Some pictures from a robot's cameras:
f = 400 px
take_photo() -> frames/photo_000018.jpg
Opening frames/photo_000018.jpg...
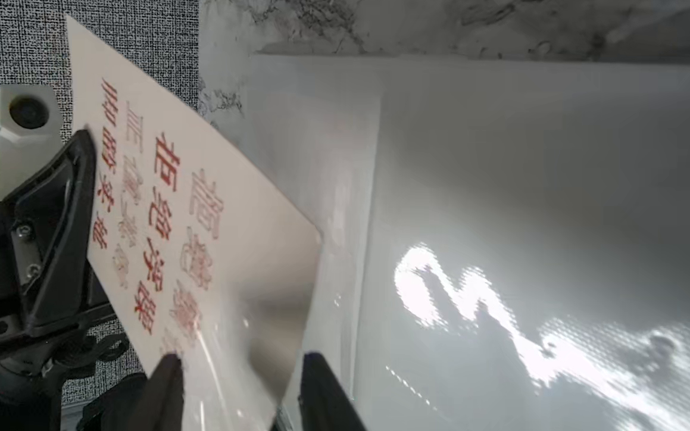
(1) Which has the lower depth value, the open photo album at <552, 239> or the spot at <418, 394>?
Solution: open photo album at <552, 239>
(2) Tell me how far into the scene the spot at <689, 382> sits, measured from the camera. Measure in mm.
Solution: 116
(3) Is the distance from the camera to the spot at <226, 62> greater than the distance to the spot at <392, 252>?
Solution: yes
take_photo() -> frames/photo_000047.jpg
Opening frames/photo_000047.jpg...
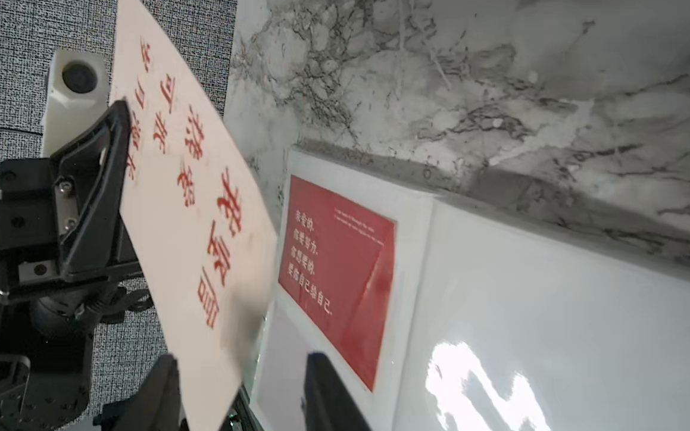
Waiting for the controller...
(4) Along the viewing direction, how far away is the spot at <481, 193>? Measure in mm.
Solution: 224
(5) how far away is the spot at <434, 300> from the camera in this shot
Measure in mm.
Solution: 229
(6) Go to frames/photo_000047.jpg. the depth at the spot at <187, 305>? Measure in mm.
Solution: 130
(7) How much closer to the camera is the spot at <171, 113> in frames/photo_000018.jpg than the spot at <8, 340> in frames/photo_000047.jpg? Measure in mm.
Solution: 129
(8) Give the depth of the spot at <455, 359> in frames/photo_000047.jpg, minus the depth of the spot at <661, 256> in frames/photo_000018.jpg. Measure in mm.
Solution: 104
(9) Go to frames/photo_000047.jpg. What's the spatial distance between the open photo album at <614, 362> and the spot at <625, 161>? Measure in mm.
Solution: 65
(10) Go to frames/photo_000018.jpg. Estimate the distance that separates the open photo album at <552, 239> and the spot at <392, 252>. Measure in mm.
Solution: 72
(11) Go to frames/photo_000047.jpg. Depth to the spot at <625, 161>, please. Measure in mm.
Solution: 173
